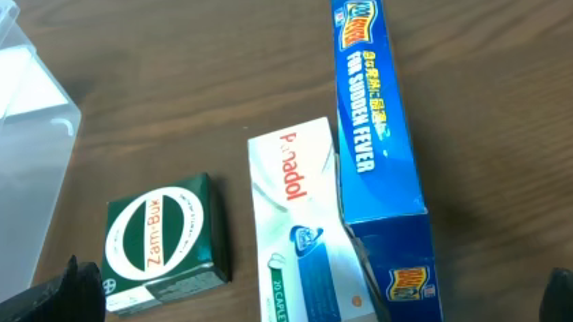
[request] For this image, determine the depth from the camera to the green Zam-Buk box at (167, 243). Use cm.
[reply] 24.0 centimetres
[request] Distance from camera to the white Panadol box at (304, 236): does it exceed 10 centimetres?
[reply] yes
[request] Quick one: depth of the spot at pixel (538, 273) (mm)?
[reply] 205 millimetres
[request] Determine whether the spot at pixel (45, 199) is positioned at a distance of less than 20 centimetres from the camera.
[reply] no
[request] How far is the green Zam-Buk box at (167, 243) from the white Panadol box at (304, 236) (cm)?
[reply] 7.5 centimetres
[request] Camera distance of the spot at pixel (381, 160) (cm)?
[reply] 14.1 centimetres
